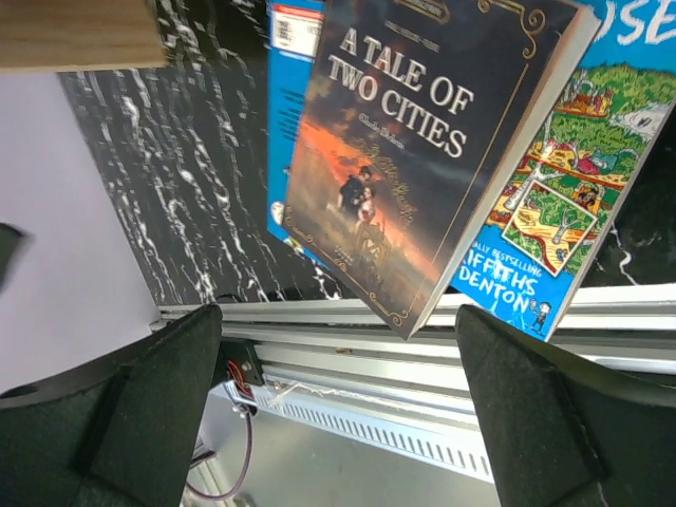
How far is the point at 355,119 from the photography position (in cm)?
25.6

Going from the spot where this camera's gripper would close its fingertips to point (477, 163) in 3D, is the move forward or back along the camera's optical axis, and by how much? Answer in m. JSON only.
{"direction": "forward", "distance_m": 0.055}

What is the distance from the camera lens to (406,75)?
0.22 meters

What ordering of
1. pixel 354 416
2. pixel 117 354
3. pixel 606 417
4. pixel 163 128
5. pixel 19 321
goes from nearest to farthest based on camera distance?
1. pixel 606 417
2. pixel 117 354
3. pixel 354 416
4. pixel 163 128
5. pixel 19 321

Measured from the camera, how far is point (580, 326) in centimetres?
26.6

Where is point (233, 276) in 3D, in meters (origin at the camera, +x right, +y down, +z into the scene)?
(-0.138, 0.023, 0.528)

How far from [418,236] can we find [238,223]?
283 mm

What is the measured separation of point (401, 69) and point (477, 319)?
15.3 cm

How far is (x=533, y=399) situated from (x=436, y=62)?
0.562ft

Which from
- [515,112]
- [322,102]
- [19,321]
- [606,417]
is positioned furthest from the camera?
[19,321]

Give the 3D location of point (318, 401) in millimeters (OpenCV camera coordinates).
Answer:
(-28, 171, 491)

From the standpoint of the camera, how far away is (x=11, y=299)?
0.70 metres

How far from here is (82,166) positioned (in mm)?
786

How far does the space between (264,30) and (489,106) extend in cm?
23.3

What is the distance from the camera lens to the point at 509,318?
24.7cm

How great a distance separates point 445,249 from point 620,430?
0.18m

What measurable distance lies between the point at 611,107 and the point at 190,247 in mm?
526

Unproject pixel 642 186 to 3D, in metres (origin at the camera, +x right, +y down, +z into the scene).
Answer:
(0.151, -0.036, 0.205)

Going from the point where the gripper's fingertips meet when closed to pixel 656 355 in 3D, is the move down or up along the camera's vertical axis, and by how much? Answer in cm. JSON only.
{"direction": "down", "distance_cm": 3.5}

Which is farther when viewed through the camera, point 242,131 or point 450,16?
point 242,131

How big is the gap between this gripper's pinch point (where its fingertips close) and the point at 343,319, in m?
0.27

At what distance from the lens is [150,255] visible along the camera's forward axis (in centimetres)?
70.4

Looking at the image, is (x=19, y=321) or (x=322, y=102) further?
(x=19, y=321)

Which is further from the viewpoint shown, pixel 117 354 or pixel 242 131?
pixel 242 131

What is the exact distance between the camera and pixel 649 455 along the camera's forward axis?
0.06m

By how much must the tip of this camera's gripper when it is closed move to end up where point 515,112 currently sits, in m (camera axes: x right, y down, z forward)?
(0.079, -0.084, 0.034)

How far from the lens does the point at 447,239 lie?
23.4 centimetres
